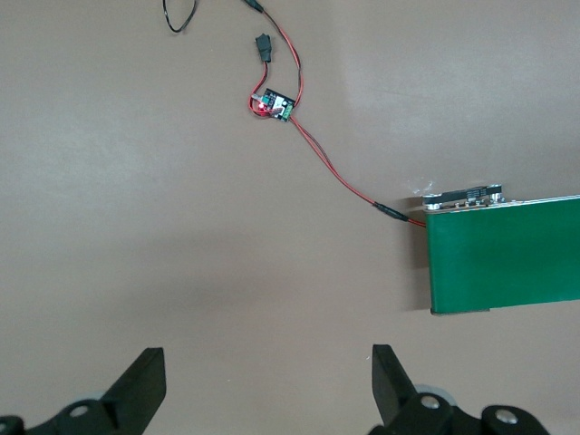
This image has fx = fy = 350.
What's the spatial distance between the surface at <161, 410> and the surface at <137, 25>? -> Estimated: 25.9 inches.
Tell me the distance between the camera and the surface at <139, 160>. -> I'd say 22.4 inches.
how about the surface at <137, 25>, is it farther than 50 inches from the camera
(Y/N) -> N
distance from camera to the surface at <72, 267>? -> 23.8 inches, roughly.
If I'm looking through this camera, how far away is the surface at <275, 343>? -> Depth: 24.0 inches.
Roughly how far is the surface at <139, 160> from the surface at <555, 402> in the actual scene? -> ~32.0 inches
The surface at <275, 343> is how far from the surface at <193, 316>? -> Close to 5.9 inches.
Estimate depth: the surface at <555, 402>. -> It's about 23.6 inches away.
